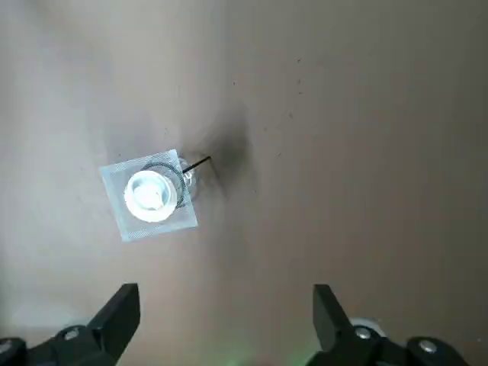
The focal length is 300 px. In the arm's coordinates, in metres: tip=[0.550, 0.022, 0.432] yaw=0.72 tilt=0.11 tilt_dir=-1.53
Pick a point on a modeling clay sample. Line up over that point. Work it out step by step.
Modeling clay sample: at (150, 197)
Spot straight below the gripper: (256, 168)
Offset right in the image ≈ -0.162 m
Offset up in the image ≈ -0.027 m
Image right, in the arm's axes = (cos(yaw), sin(yaw)) = (cos(0.72), sin(0.72)) = (0.752, 0.659)
Image up, in the arm's axes = (-sin(yaw), cos(yaw)) = (-0.659, 0.752)
Move = offset right * image right + offset up * image up = -0.162 * (0.752, 0.659) + (-0.027) * (-0.659, 0.752) = (-0.104, -0.127) m
Goal = tip + move = (0.550, 0.022) + (-0.104, -0.127) = (0.446, -0.105) m
Length of the move = sqrt((-0.104)^2 + (-0.127)^2) = 0.164 m
Already lined up (within 0.02 m)? 0.164 >= 0.02, so no
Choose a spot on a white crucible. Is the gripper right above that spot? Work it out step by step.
White crucible: at (136, 200)
Spot straight below the gripper: (256, 168)
Offset right in the image ≈ -0.185 m
Offset up in the image ≈ -0.032 m
Image right, in the arm's axes = (cos(yaw), sin(yaw)) = (cos(0.72), sin(0.72)) = (0.752, 0.659)
Image up, in the arm's axes = (-sin(yaw), cos(yaw)) = (-0.659, 0.752)
Move = offset right * image right + offset up * image up = -0.185 * (0.752, 0.659) + (-0.032) * (-0.659, 0.752) = (-0.118, -0.146) m
Goal = tip + move = (0.550, 0.022) + (-0.118, -0.146) = (0.432, -0.124) m
Length of the move = sqrt((-0.118)^2 + (-0.146)^2) = 0.188 m
Lined up (within 0.02 m)? 0.188 >= 0.02, so no
